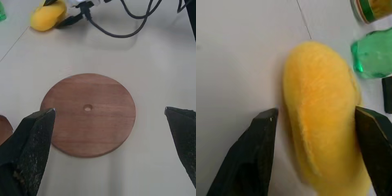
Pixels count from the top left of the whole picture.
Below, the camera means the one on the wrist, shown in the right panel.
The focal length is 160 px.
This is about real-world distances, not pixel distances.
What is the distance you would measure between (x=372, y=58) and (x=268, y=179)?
0.193 meters

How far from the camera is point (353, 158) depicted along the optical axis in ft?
0.275

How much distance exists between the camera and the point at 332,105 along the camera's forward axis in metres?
0.084

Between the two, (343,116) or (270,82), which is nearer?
(343,116)

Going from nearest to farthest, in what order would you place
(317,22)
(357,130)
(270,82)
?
(357,130) < (270,82) < (317,22)

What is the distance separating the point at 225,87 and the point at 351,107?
0.232ft

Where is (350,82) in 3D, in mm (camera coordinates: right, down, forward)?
(34, -9, 96)

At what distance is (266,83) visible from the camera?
0.106 metres

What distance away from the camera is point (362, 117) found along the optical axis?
0.083 metres

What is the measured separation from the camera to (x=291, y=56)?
0.093 metres

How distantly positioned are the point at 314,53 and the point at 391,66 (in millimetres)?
154

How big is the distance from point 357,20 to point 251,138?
0.887ft

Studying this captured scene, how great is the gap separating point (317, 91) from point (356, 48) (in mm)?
170

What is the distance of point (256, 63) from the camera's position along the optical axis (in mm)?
104

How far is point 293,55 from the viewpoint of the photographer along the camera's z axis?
0.302 ft

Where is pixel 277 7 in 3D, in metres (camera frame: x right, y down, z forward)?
(-0.013, -0.073, 0.130)

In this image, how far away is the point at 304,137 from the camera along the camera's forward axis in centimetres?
7.9

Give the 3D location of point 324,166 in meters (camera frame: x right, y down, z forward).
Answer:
(0.015, 0.034, 0.079)

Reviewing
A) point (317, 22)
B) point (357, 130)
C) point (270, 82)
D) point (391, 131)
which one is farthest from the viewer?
point (317, 22)

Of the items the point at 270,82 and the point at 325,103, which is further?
the point at 270,82

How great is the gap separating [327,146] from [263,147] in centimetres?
3.2

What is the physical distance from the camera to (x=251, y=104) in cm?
9.6

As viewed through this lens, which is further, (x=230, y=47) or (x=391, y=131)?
(x=230, y=47)
